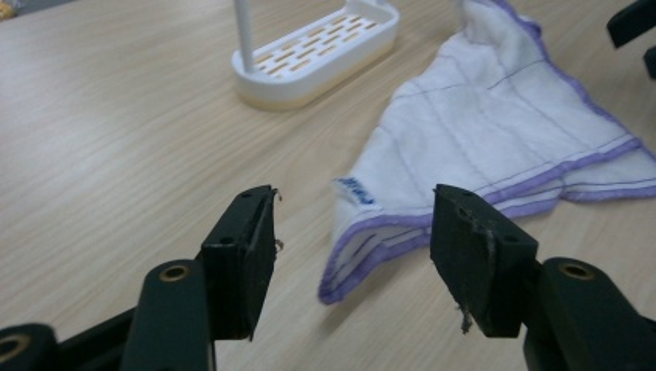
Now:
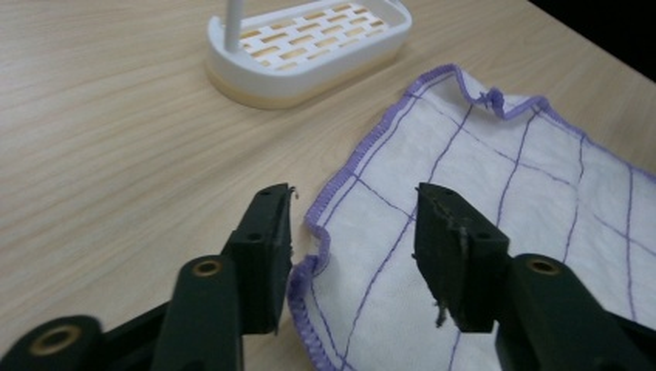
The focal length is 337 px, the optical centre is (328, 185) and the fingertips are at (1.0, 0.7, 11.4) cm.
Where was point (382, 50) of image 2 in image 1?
[376, 45]
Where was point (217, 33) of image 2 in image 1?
[238, 61]
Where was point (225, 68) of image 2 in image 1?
[247, 86]
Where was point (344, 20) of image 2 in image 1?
[341, 30]
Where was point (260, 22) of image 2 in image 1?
[273, 47]
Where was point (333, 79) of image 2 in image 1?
[335, 78]
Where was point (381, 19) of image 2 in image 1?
[375, 21]
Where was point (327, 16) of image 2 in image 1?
[326, 30]
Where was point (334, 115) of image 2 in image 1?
[341, 105]
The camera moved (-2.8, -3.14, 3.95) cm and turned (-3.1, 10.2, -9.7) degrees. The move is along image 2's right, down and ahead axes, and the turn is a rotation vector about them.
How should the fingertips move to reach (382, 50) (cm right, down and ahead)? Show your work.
In image 1: (376, 45)
Lens distortion: small
Without the rotation = (376, 45) rotated by (3.1, -10.2, 9.7) degrees = (341, 31)
Shift in x = 341 - 382 = -41 px
Pixels from centre = 341 - 328 = 13 px
Depth = (focal length * move right - pixels from centre * move ahead) / shift = (337 * (-2.8) - 13 * 3.95) / (-41) = (-943.6 - 51.35) / (-41) = -994.95 / (-41) = 24.3 cm
Right of the camera = (x - centre x) * depth / focal length = (382 - 328) * 24.3 / 337 = 3.9 cm
Down from the camera = (y - centre y) * depth / focal length = (50 - 185) * 24.3 / 337 = -9.7 cm
Offset = (right, down, depth) - fingertips = (3.9, -9.7, 24.3) - (1.0, 0.7, 11.4) = (2.9, -10.4, 12.9) cm
Between the fingers? no
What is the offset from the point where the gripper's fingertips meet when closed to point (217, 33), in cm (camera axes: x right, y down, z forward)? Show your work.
In image 1: (238, 61)
Lens distortion: small
Without the rotation = (238, 61) rotated by (3.1, -10.2, 9.7) degrees = (194, 11)
Shift in x = 194 - 217 = -23 px
Pixels from centre = 194 - 328 = -134 px
Depth = (focal length * move right - pixels from centre * move ahead) / shift = (337 * (-2.8) - (-134) * 3.95) / (-23) = (-943.6 - (-529.3)) / (-23) = -414.3 / (-23) = 18.0 cm
Right of the camera = (x - centre x) * depth / focal length = (217 - 328) * 18.0 / 337 = -5.9 cm
Down from the camera = (y - centre y) * depth / focal length = (33 - 185) * 18.0 / 337 = -8.1 cm
Offset = (right, down, depth) - fingertips = (-5.9, -8.1, 18.0) - (1.0, 0.7, 11.4) = (-6.9, -8.8, 6.6) cm
Between the fingers? no
